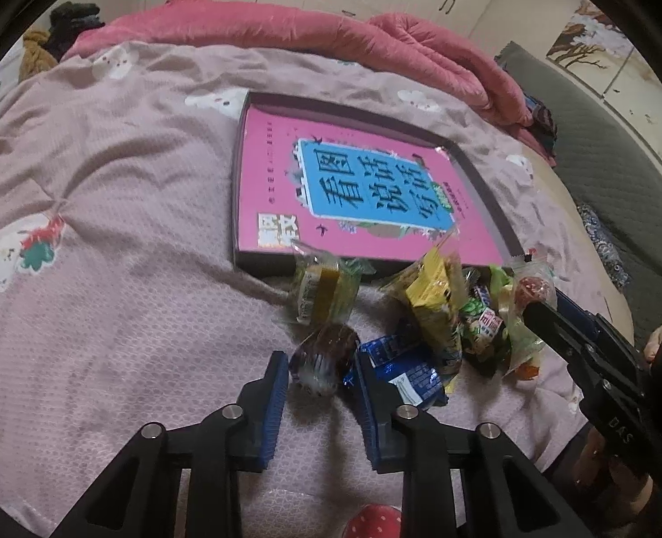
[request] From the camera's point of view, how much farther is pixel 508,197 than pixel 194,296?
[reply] ~0.23 m
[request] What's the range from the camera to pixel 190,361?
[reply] ~0.12 m
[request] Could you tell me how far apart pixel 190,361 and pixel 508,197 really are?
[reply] ~0.47 m
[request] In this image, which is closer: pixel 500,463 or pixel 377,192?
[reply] Pixel 500,463
